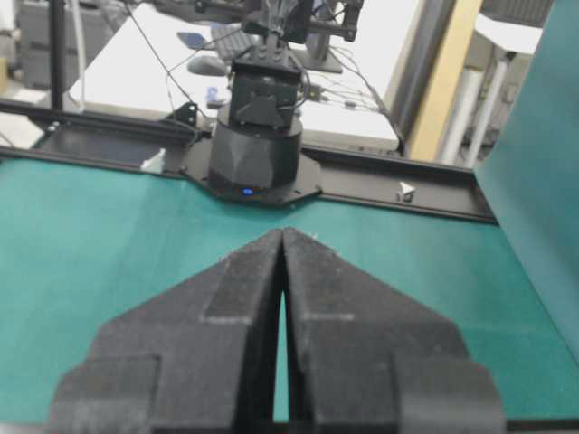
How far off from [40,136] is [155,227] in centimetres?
27.3

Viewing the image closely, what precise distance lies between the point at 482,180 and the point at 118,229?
1.819ft

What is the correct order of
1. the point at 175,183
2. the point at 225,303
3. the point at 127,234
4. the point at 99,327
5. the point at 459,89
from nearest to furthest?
the point at 225,303 → the point at 99,327 → the point at 127,234 → the point at 175,183 → the point at 459,89

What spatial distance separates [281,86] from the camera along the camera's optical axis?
29.55 inches

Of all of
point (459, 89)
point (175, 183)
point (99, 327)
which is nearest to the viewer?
point (99, 327)

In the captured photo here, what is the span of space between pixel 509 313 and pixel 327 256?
1.979ft

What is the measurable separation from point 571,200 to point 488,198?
201 mm

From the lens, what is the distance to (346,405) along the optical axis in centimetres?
7.7

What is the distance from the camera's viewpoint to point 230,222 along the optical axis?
0.731 meters

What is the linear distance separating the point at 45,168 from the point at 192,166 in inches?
7.38

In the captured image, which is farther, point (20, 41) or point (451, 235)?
point (20, 41)

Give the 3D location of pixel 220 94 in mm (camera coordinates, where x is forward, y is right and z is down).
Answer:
(1163, -128, -260)

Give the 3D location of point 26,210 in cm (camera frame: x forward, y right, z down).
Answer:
(67.0, -29.4, -1.8)

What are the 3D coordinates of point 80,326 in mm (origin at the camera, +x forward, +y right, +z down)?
(530, -185, 91)

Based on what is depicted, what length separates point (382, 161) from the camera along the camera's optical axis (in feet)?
3.000

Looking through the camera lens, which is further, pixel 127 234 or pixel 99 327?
pixel 127 234

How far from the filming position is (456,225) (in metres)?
0.813

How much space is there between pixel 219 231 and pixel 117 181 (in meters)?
0.164

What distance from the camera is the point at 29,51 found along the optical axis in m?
2.242

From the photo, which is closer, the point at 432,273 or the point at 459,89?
the point at 432,273

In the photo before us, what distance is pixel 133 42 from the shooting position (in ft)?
4.352

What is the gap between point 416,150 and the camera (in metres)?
2.039

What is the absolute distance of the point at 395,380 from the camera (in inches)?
3.09
